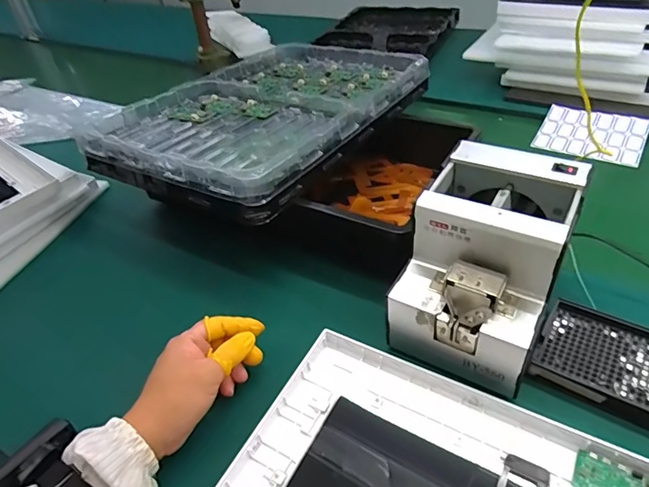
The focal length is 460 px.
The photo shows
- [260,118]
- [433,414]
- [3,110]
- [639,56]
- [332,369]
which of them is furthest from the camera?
[3,110]

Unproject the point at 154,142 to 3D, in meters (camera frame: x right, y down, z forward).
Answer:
(-0.236, -0.140, 0.636)

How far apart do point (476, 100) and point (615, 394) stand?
670 mm

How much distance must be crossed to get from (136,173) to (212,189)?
131 mm

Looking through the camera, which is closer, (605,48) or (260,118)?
(260,118)

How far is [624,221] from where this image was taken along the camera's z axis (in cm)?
93.1

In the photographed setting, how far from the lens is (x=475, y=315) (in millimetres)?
383

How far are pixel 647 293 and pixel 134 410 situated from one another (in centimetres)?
48.9

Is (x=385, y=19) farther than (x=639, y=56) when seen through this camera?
Yes

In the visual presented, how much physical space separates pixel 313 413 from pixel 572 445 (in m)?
0.21

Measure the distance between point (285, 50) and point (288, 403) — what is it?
0.77 metres

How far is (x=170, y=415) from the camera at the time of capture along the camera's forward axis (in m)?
0.38

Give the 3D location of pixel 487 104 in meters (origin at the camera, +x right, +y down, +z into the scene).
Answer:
(0.321, -0.274, 0.904)

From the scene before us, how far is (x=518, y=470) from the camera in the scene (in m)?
0.36

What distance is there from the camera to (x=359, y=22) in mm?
1434

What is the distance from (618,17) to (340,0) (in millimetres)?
867

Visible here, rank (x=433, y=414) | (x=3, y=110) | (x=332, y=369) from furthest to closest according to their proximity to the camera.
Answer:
(x=3, y=110) > (x=332, y=369) > (x=433, y=414)

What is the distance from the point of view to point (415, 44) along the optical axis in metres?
1.18

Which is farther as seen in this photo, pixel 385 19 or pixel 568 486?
pixel 385 19

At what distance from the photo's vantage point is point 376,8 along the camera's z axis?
1470mm

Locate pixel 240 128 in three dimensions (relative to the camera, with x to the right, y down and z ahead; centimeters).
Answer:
(-12.2, -16.6, 66.2)

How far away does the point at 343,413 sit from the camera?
1256 millimetres

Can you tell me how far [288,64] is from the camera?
2.985 feet
